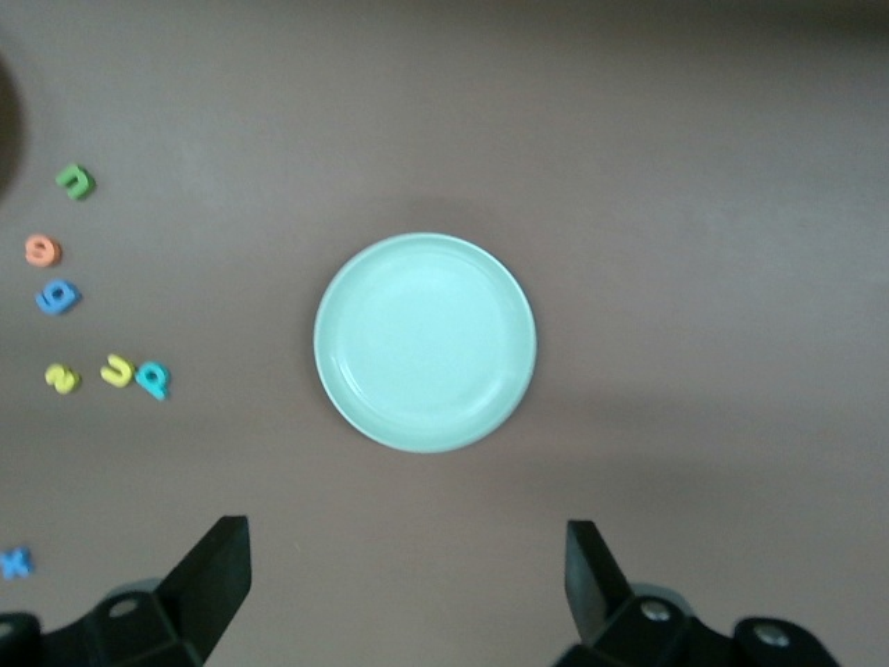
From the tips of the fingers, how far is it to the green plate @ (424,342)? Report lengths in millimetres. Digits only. 345
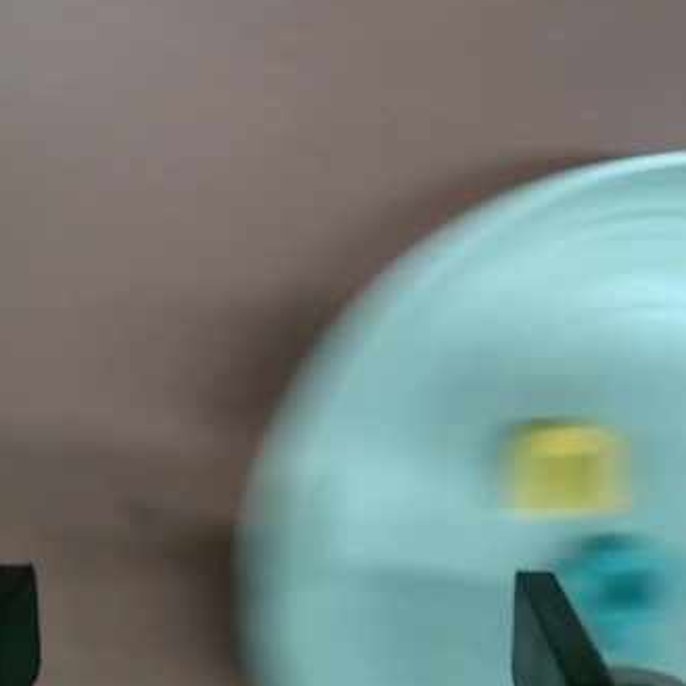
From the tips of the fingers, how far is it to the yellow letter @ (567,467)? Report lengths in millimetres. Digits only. 84
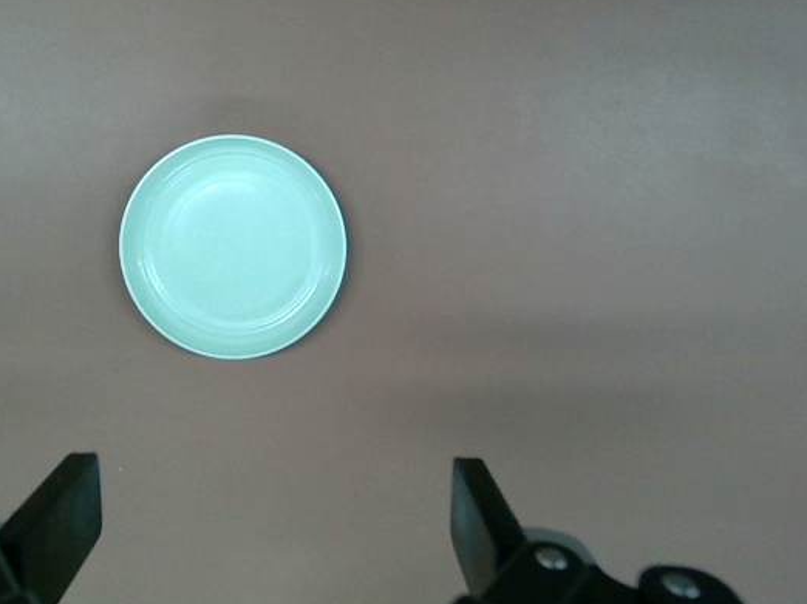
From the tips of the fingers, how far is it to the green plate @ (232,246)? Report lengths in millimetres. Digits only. 393
